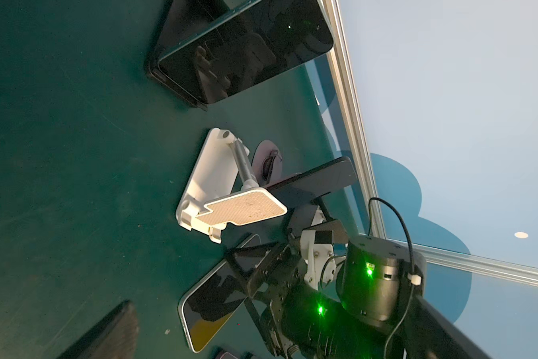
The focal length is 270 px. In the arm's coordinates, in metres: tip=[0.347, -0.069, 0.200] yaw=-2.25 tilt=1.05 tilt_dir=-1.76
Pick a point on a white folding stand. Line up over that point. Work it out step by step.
White folding stand: at (210, 208)
Where the gripper would land: (52, 224)
Gap right in the picture ≈ 0.107 m
Gap up in the picture ≈ -0.005 m (measured in the arm's xy plane; from this camera angle, the point appears above the landing spot)
Picture right, in the arm's axes = (cos(yaw), sin(yaw)) = (cos(-2.25), sin(-2.25)) = (-0.628, -0.778)
Picture up, in the arm's axes = (-sin(yaw), cos(yaw)) = (0.778, -0.628)
Move = gap right × picture right + gap up × picture up = 0.107 × (-0.628, -0.778) + (-0.005) × (0.778, -0.628) = (-0.071, -0.080) m
Target = tip + move = (0.347, -0.069) + (-0.071, -0.080) = (0.276, -0.149) m
Distance to move = √((-0.071)² + (-0.080)²) = 0.107 m
Already lined up (within 0.02 m)? 0.107 ≥ 0.02, so no
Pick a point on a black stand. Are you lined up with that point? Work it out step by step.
Black stand: at (196, 7)
Where the gripper would land: (52, 224)
Gap right in the picture ≈ 0.124 m
Gap up in the picture ≈ 0.187 m
Picture right, in the arm's axes = (cos(yaw), sin(yaw)) = (cos(-2.25), sin(-2.25)) = (-0.628, -0.778)
Picture up, in the arm's axes = (-sin(yaw), cos(yaw)) = (0.778, -0.628)
Move = gap right × picture right + gap up × picture up = 0.124 × (-0.628, -0.778) + 0.187 × (0.778, -0.628) = (0.068, -0.214) m
Target = tip + move = (0.347, -0.069) + (0.068, -0.214) = (0.415, -0.283) m
Distance to move = √(0.068² + (-0.214)²) = 0.225 m
Lined up (within 0.02 m)? 0.225 ≥ 0.02, so no
